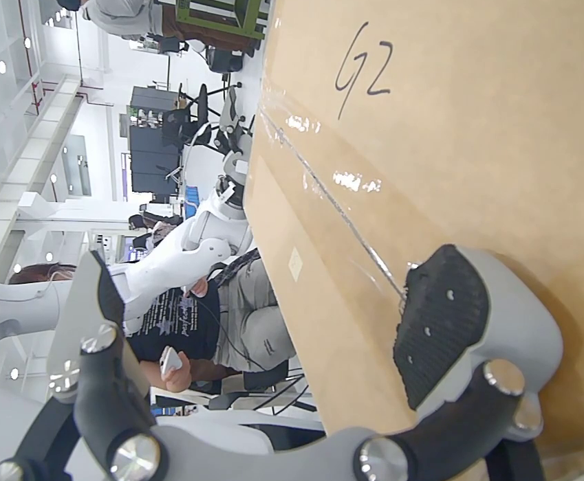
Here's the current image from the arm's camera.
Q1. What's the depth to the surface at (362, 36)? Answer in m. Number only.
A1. 0.16

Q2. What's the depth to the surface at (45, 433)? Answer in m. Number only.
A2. 0.07

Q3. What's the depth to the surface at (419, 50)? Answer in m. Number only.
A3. 0.12

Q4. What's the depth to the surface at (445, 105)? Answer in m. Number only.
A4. 0.11

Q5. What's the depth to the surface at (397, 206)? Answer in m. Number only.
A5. 0.14

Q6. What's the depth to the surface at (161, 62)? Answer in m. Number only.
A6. 5.67

